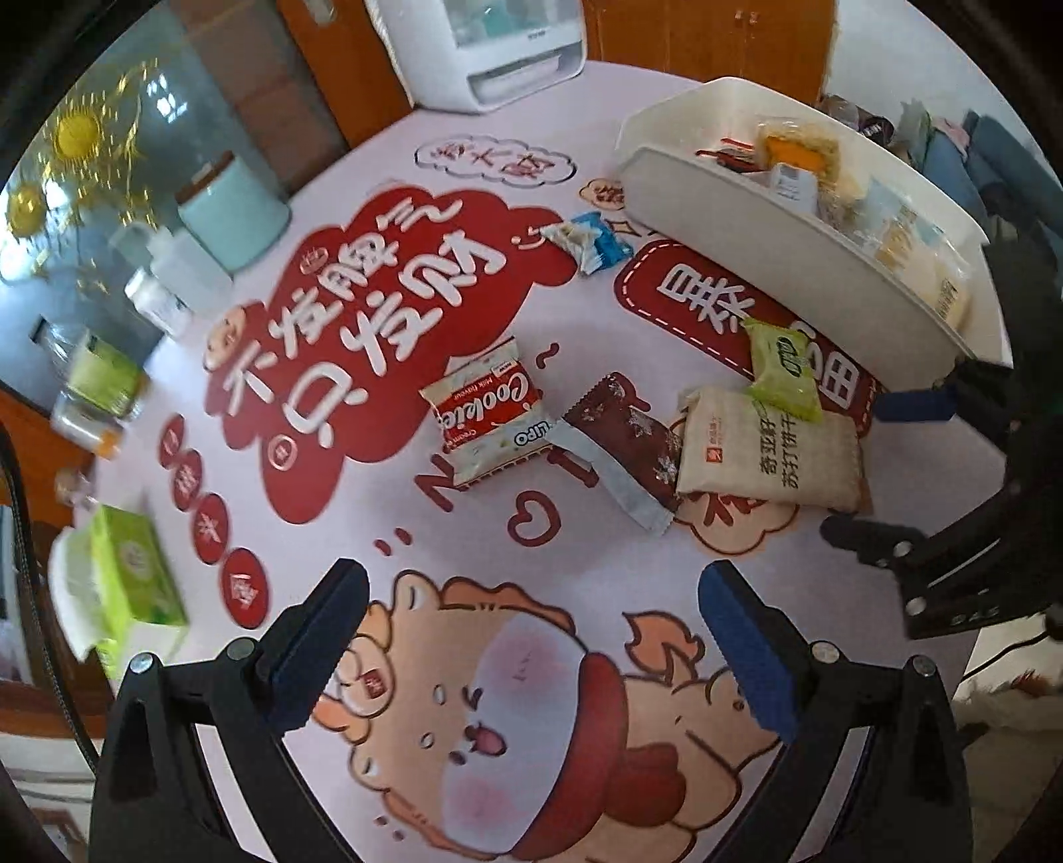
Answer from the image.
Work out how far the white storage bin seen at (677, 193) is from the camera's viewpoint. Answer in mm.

228 mm

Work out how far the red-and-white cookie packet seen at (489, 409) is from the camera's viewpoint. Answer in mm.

232 mm

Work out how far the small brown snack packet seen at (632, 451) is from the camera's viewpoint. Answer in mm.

210 mm

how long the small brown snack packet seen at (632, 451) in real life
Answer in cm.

7.5 cm

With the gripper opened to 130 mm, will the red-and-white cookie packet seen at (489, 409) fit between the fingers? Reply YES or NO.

YES

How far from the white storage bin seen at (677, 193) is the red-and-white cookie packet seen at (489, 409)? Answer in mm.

198 mm

